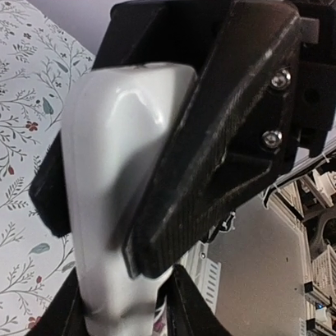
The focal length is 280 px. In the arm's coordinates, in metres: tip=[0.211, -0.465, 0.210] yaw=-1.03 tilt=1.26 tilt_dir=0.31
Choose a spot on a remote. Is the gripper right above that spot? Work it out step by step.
Remote: at (113, 155)
Going straight down, the gripper lands at: (1, 309)
Gap right in the picture ≈ -0.039 m (measured parallel to the ground, though from here the point appears right of the landing spot)
Gap up in the picture ≈ 0.006 m
Picture right, in the arm's axes = (cos(yaw), sin(yaw)) = (cos(-1.03), sin(-1.03)) = (0.515, -0.857)
Picture up, in the arm's axes = (-sin(yaw), cos(yaw)) = (0.857, 0.515)
Move = gap right * picture right + gap up * picture up = -0.039 * (0.515, -0.857) + 0.006 * (0.857, 0.515) = (-0.015, 0.037) m
Target = tip + move = (0.211, -0.465) + (-0.015, 0.037) = (0.196, -0.428) m
Length of the move = sqrt((-0.015)^2 + 0.037^2) = 0.040 m
Lined up (within 0.02 m)? 0.040 >= 0.02, so no
